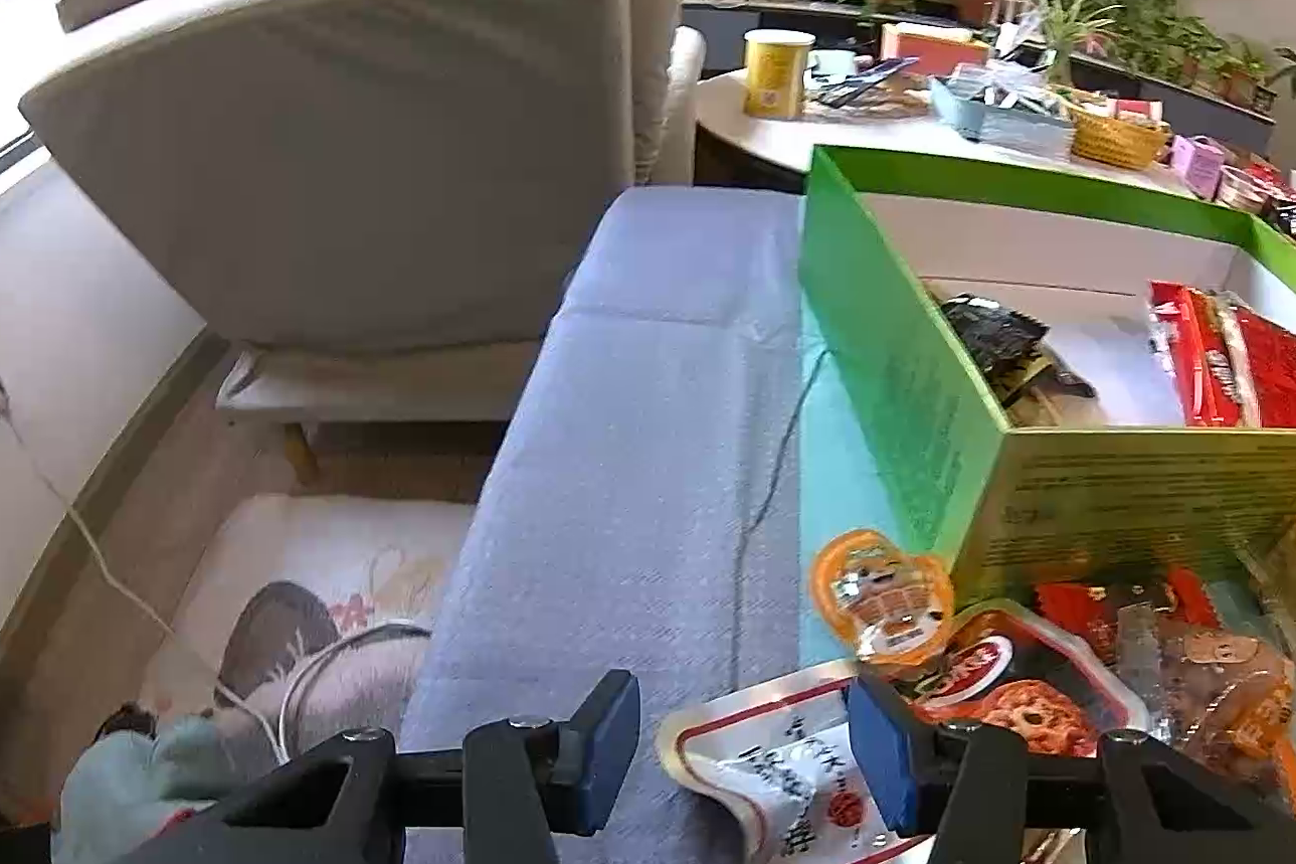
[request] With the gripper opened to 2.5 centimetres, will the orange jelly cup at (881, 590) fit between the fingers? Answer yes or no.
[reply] no
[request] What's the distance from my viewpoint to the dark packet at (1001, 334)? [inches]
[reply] 10.9
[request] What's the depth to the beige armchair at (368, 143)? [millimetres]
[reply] 507
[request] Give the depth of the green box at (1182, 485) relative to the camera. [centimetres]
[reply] 18.6
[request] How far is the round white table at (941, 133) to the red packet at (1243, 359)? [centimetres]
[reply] 81.3
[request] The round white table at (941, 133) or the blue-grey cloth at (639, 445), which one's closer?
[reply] blue-grey cloth
